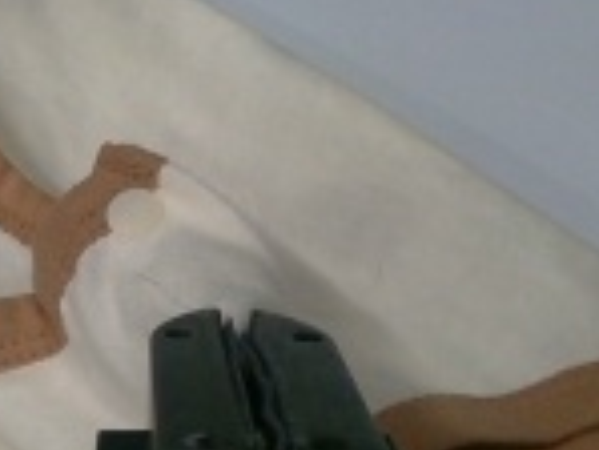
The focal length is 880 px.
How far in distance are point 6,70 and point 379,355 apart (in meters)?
0.118

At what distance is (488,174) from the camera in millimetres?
191

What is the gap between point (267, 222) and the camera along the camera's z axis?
17.8 centimetres

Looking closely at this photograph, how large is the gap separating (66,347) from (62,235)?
0.020 metres

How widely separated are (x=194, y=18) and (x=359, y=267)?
8.0cm

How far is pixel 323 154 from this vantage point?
18.8 cm

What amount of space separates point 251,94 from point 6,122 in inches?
2.23

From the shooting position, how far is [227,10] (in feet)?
0.739

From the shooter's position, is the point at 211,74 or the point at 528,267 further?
the point at 211,74

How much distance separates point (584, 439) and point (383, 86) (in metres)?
0.103

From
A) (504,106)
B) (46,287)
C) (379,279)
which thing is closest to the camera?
(46,287)

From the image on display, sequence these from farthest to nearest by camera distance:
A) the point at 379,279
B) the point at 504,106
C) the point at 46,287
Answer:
the point at 504,106
the point at 379,279
the point at 46,287

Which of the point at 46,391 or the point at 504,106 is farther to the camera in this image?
the point at 504,106

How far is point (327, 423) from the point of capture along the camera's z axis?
0.261 ft

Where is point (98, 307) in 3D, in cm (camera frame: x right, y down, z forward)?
(-3.1, 1.3, 13.1)

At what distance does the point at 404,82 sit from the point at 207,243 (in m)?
0.094

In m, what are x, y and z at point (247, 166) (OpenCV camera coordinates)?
(-0.012, -0.012, 0.189)

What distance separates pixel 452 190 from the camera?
180 mm

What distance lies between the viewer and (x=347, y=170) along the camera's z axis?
0.184m

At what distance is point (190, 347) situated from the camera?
94 mm

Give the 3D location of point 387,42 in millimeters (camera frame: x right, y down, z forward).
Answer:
(19, -42, 216)

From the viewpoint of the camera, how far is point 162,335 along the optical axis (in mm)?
96

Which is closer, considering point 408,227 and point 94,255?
point 94,255
